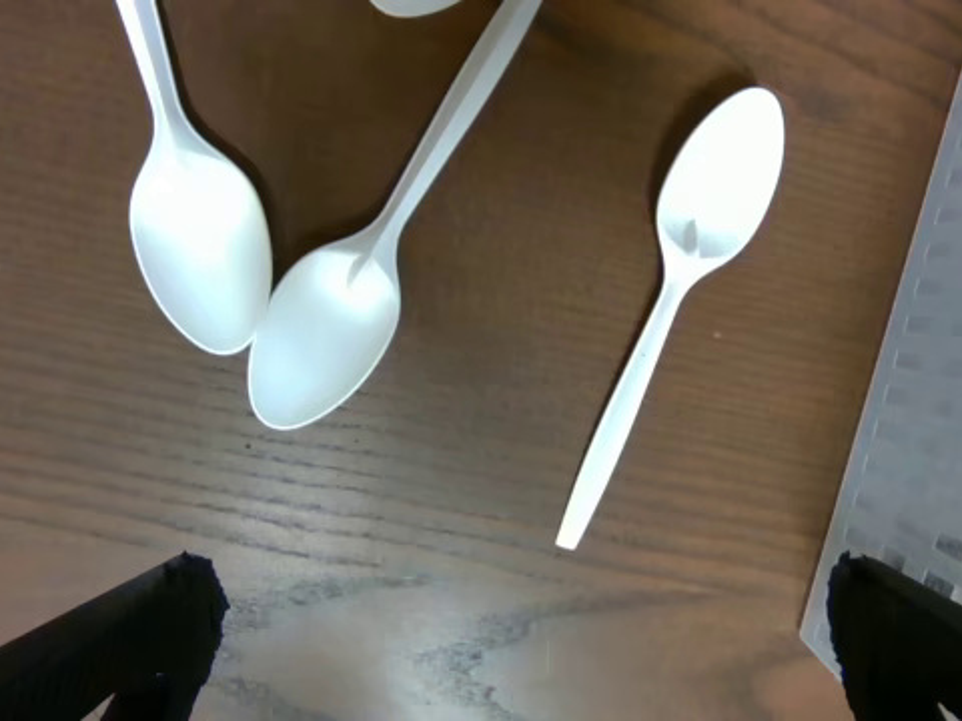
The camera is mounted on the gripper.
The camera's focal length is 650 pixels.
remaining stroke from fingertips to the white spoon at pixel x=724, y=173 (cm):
15.3
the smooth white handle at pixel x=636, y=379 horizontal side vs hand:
right
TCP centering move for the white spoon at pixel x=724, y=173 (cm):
right: 7.0; up: 3.3
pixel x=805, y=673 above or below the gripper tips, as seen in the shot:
below
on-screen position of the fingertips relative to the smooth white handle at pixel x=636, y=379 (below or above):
below
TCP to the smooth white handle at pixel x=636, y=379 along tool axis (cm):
13.4
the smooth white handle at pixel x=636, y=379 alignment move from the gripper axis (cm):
right: 4.2; down: 3.6
